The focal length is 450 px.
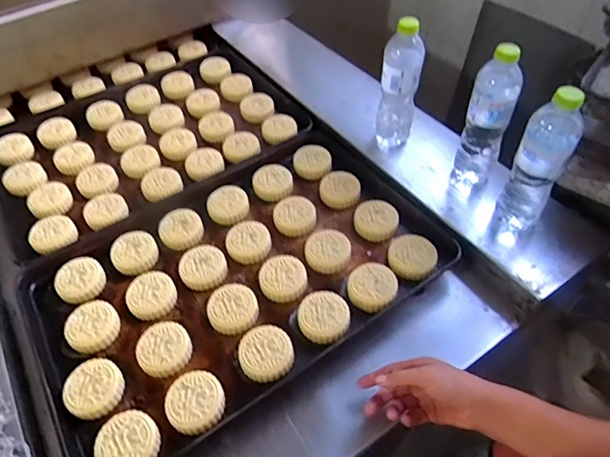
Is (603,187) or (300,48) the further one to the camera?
(300,48)

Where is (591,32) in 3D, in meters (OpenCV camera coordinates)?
(0.704, -0.483, 1.111)

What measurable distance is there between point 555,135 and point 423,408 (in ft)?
1.245

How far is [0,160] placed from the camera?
906mm

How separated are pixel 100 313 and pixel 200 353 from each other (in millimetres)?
164

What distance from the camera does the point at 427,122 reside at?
882mm

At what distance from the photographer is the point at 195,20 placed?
1129mm

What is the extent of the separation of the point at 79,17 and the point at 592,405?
132.6 centimetres

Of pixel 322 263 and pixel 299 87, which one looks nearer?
pixel 322 263

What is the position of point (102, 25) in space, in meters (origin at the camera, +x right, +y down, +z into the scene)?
(-0.447, -0.447, 0.983)

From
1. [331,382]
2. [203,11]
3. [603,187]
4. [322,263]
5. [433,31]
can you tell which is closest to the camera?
[331,382]

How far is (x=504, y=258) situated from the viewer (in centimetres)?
70.0

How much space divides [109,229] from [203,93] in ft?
1.253

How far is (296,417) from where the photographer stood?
599 mm

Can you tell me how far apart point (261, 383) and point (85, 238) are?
1.276 feet

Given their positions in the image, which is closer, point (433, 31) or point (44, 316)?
point (44, 316)

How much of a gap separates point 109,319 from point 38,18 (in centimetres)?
65.4

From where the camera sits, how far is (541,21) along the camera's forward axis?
4.116 feet

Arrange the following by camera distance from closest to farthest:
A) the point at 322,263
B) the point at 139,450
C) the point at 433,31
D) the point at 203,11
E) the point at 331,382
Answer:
the point at 139,450, the point at 331,382, the point at 322,263, the point at 203,11, the point at 433,31

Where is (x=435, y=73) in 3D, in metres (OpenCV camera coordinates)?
(0.460, -0.547, 1.591)

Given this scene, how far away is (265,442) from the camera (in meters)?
0.586

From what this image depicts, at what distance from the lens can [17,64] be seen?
938 millimetres

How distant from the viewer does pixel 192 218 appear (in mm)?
771
